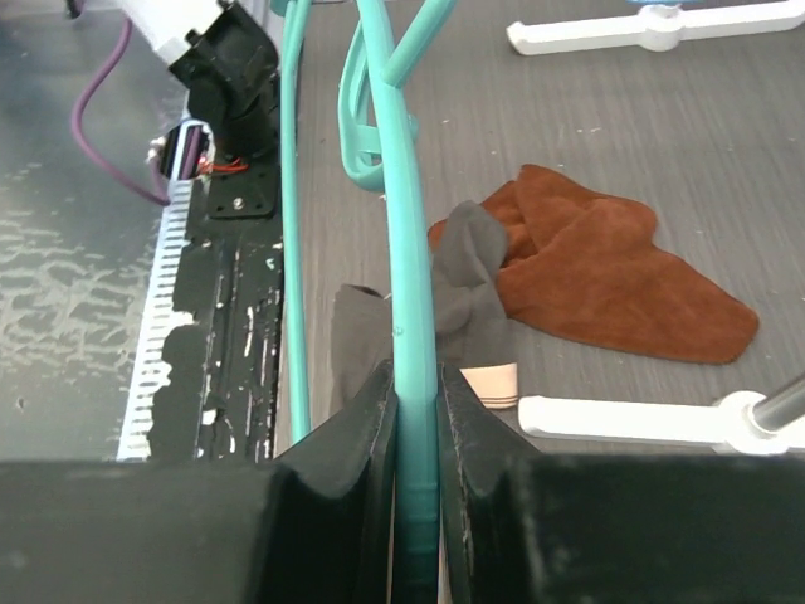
**Question:** I need the teal basket at 388,69 at the rust-brown cloth at 591,283. Do I move it left or right in the picture?
**Answer:** Right.

**Question:** From what you can see on screen, is the teal basket at 388,69 up or down from the rust-brown cloth at 591,283?
**Answer:** Up.

**Question:** Estimate the width of the rust-brown cloth at 591,283: is it below 230 millimetres?
**Answer:** Yes.

**Question:** The rust-brown cloth at 591,283 doesn't move, so does the teal basket at 388,69 have to travel farther from the camera or closer to the camera to get to it?
**Answer:** Farther.

